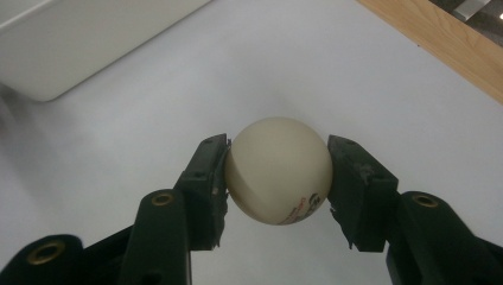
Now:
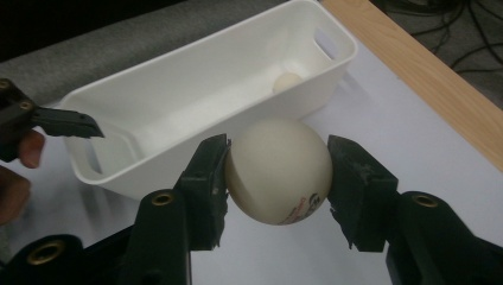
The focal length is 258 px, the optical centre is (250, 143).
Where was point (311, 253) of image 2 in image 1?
[220, 119]
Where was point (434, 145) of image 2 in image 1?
[333, 12]
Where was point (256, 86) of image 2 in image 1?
out of view
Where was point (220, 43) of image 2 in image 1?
out of view
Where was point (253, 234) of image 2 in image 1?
[163, 113]
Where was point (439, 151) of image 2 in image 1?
[337, 16]
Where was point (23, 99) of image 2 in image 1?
moved
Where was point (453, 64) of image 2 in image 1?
out of view
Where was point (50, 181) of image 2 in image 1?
out of view
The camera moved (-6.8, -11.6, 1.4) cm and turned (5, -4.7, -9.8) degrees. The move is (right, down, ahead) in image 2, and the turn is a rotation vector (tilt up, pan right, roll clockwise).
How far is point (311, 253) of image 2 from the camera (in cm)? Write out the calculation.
In image 1: (220, 119)
Lens distortion: small
Corrected for the turn = (220, 119) rotated by (-5, 4.7, 9.8) degrees = (244, 139)
Disparity in y = 139 − 253 = -114 px
Pixels from centre = 139 − 143 = -4 px
Depth = (focal length × move down − pixels from centre × move ahead) ÷ disparity = (258 × (-11.6) − (-4) × 1.4) ÷ (-114) = (-2992.8 − (-5.6)) ÷ (-114) = -2987.2 ÷ (-114) = 26.2 cm
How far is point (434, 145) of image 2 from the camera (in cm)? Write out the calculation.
In image 1: (333, 12)
Lens distortion: small
Corrected for the turn = (333, 12) rotated by (-5, 4.7, 9.8) degrees = (373, 53)
Disparity in y = 53 − 145 = -92 px
Pixels from centre = 53 − 143 = -90 px
Depth = (focal length × move down − pixels from centre × move ahead) ÷ disparity = (258 × (-11.6) − (-90) × 1.4) ÷ (-92) = (-2992.8 − (-126)) ÷ (-92) = -2866.8 ÷ (-92) = 31.2 cm
